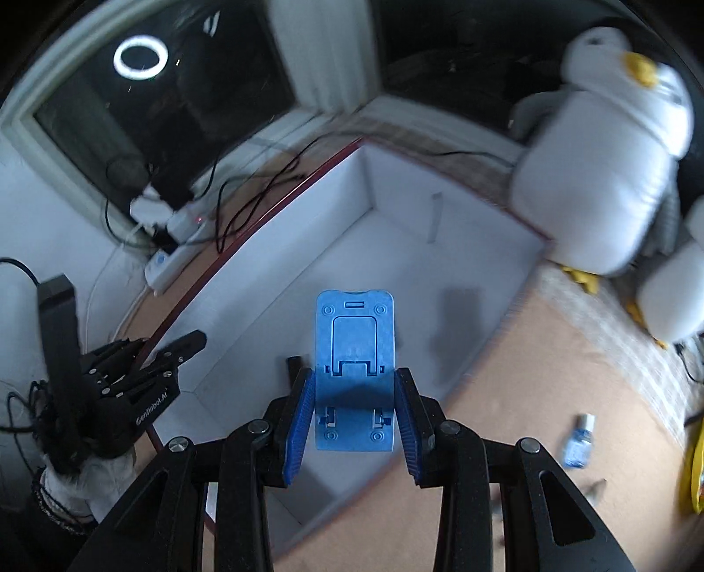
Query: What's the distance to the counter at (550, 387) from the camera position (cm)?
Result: Approximately 20.9 cm.
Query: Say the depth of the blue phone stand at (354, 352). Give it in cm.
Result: Maybe 12.0 cm.
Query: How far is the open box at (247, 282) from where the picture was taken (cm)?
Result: It's roughly 22.9 cm from the lens.
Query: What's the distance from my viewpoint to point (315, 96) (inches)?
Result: About 14.9 in.
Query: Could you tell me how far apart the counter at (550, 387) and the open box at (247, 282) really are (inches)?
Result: Looks like 12.1 in.
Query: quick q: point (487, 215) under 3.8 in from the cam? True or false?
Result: false
